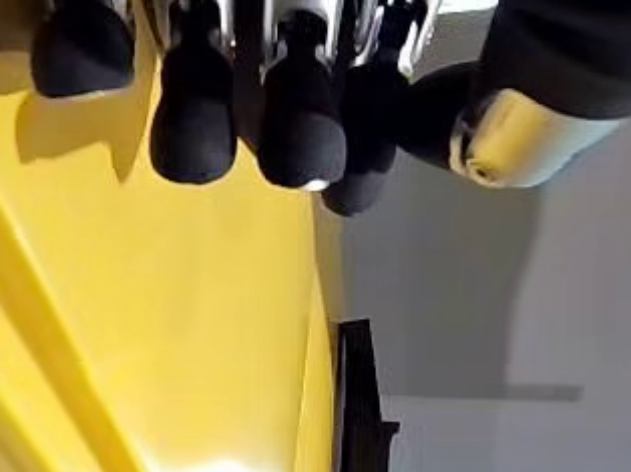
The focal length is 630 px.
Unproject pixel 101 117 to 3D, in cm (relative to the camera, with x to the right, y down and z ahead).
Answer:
(-3.6, -2.0, 10.3)

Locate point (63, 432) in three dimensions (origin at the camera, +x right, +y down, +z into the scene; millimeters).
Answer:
(-36, 28, 85)

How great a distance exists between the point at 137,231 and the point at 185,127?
0.097ft

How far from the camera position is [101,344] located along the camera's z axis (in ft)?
0.304

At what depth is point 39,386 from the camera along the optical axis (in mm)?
81

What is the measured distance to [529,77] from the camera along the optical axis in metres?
0.079

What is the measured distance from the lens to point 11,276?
0.076 metres

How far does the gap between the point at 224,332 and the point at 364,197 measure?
0.217 feet

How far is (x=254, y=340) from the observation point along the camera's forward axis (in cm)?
20.8

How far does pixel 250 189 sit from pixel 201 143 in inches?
4.84

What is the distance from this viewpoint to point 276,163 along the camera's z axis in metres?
0.097

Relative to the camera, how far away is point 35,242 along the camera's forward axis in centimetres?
7.9

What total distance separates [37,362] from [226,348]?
0.090 metres

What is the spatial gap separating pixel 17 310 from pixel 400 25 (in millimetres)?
78

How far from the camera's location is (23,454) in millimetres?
79

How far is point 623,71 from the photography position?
0.070 meters

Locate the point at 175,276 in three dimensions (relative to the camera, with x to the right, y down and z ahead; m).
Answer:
(-0.030, 0.009, 0.133)
